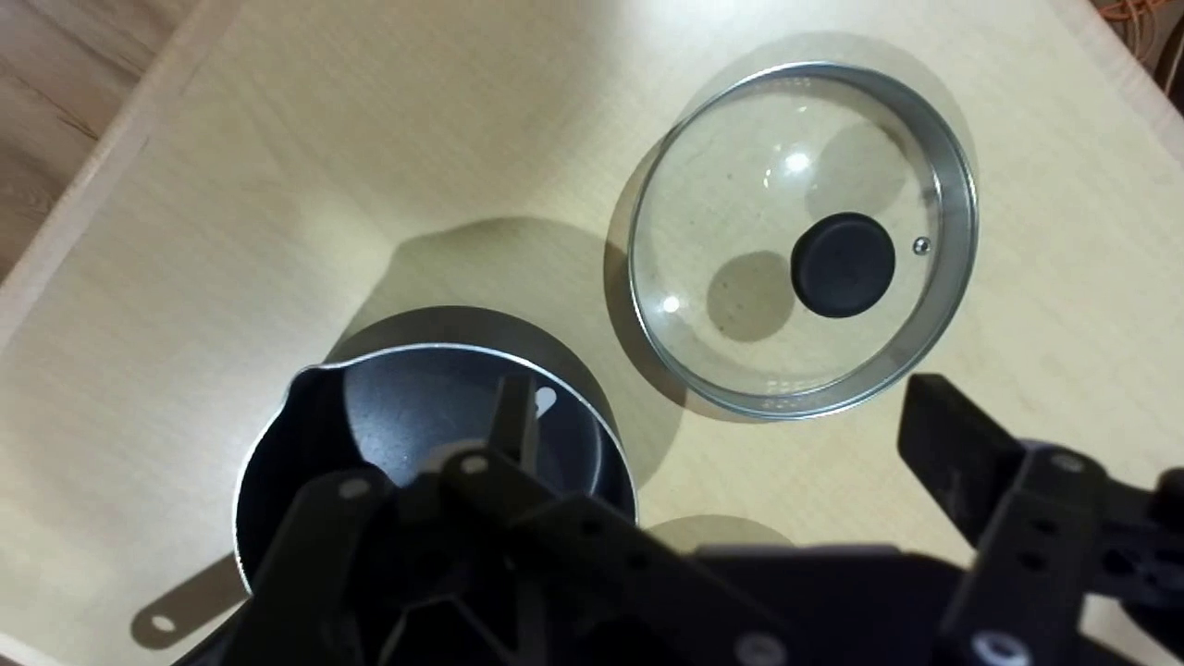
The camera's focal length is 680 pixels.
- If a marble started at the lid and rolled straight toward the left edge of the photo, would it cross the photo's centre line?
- yes
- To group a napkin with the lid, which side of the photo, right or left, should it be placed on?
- right
